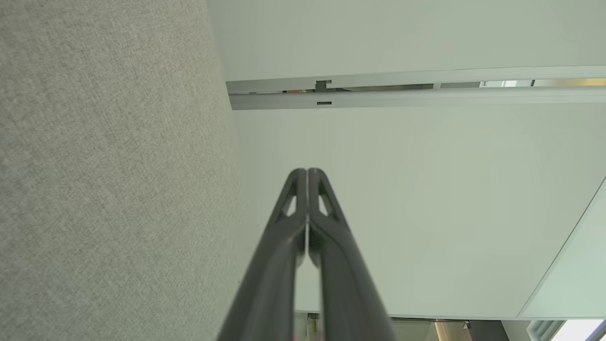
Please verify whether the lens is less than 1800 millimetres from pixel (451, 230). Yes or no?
yes

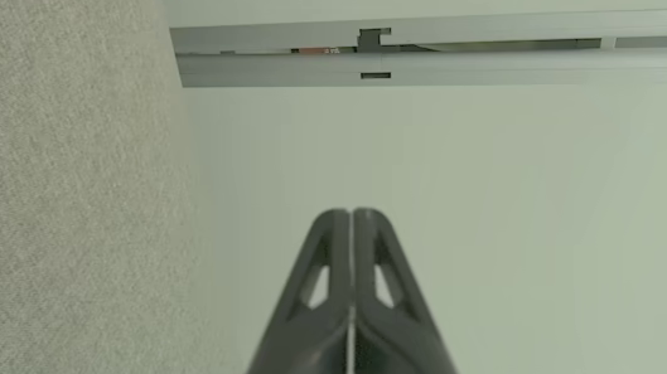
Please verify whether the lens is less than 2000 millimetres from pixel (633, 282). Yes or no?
yes

